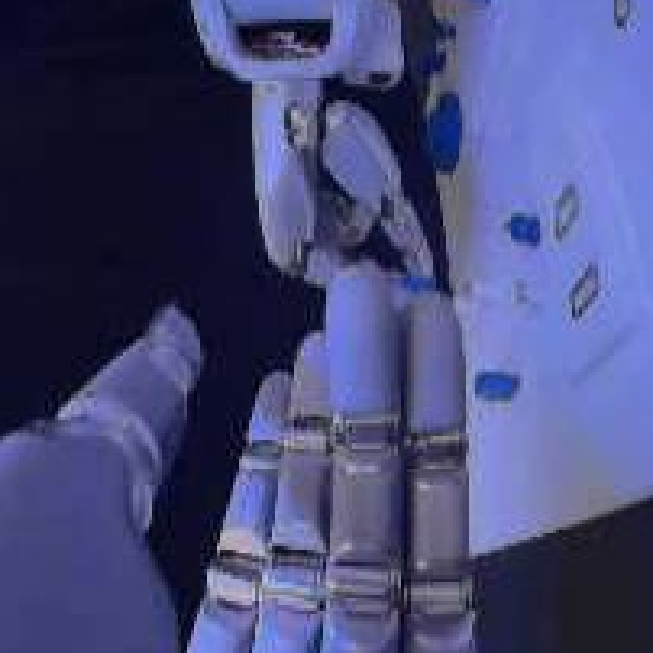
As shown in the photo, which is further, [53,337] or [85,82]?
[85,82]

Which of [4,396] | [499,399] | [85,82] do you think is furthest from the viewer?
[85,82]

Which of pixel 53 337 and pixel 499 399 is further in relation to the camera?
pixel 53 337

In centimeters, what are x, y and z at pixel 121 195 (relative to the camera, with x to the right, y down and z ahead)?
(-38.6, -22.6, 81.6)

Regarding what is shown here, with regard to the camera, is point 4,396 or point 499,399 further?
point 4,396

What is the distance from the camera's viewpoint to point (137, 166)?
83.8cm

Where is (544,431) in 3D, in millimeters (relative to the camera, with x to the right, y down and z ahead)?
(128, 39, 247)

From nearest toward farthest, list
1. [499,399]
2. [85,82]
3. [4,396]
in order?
[499,399] < [4,396] < [85,82]

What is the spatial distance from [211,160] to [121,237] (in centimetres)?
20.9

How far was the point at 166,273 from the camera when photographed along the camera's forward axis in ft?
2.43

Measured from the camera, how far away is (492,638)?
0.26 m

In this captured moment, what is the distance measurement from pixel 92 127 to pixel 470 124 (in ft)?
2.80

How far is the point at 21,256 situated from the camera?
79.6 cm

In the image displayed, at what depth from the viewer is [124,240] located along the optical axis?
2.543 feet

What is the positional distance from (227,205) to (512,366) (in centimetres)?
60.4

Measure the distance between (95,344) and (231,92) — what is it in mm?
504

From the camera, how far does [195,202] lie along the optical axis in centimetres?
78.8

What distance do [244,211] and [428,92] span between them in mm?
397

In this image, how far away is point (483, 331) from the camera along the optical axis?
344 millimetres

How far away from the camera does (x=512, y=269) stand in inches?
11.88

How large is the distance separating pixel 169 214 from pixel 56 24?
0.80 m

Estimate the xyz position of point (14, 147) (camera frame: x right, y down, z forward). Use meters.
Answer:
(-0.741, -0.425, 0.929)

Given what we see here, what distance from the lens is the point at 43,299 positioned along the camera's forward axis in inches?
29.48
